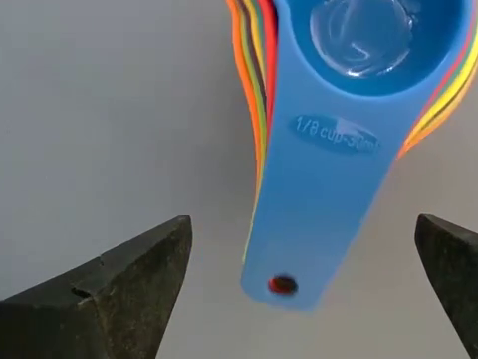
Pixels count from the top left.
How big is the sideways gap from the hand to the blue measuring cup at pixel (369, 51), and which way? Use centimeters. 1.6 centimeters right
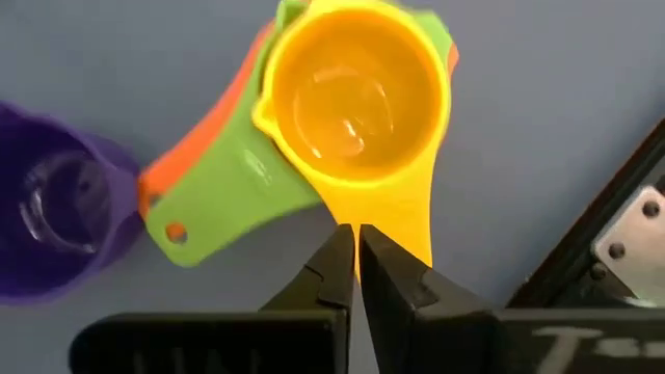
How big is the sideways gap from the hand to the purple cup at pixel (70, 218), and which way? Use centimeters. 15.7 centimeters left
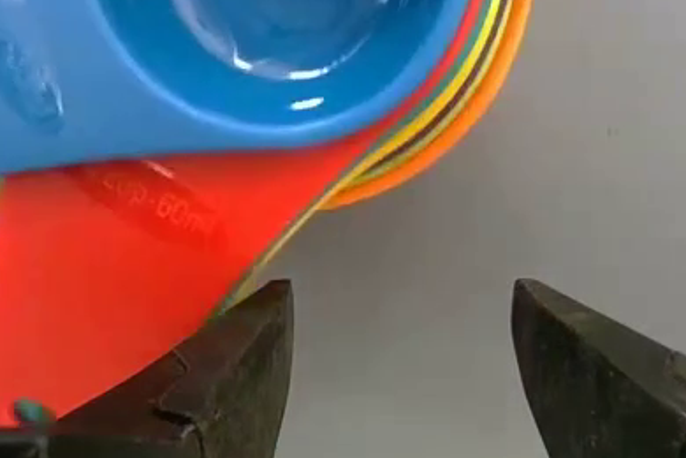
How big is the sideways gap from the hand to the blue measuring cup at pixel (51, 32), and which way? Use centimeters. 5.2 centimeters left
